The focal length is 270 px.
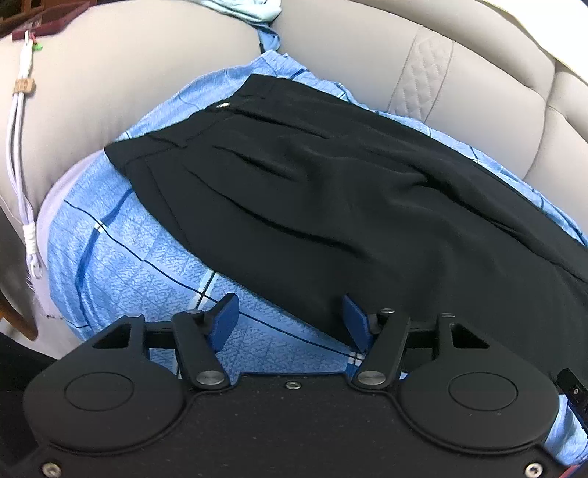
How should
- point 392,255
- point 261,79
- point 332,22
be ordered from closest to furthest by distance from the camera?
point 392,255 < point 261,79 < point 332,22

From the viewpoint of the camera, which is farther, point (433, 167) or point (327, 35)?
point (327, 35)

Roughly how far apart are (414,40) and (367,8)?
128mm

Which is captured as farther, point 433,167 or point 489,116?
point 489,116

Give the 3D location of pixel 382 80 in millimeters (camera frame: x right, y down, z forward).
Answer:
(176, -306, 464)

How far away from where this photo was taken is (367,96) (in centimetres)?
48.9

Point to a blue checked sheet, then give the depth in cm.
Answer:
[147, 257], 17.3 cm

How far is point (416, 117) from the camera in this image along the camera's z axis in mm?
476

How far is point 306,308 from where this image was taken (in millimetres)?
165

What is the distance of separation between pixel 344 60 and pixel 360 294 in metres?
0.497

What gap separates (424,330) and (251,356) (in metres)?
0.104

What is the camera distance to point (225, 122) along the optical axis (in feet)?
0.850

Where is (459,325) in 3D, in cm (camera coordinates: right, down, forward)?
(6.0, 3.3, 8.1)

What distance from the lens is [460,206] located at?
0.256 meters

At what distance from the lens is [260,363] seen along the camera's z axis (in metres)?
0.151

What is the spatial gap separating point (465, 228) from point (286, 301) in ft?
0.632

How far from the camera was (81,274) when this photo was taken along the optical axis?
0.158 m

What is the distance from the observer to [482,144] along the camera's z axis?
17.92 inches

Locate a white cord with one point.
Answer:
(18, 165)
